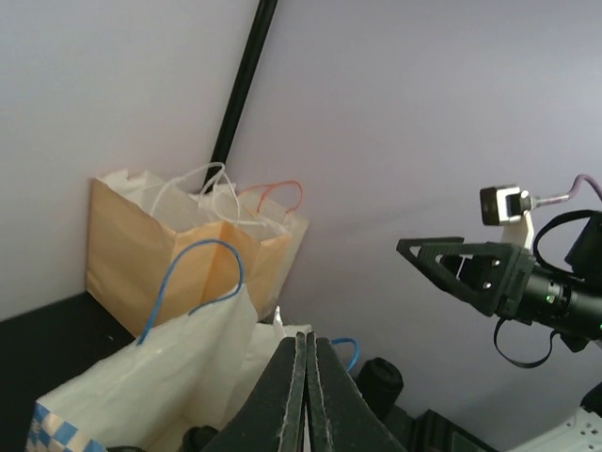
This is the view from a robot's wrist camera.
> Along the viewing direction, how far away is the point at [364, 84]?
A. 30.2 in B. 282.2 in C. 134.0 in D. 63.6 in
A
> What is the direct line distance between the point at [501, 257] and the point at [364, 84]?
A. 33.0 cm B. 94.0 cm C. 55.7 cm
C
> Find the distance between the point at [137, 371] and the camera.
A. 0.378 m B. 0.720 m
A
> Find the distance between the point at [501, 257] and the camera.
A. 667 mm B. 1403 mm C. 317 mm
C
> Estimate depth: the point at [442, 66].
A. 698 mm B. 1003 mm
A
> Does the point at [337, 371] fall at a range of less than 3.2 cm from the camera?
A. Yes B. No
B
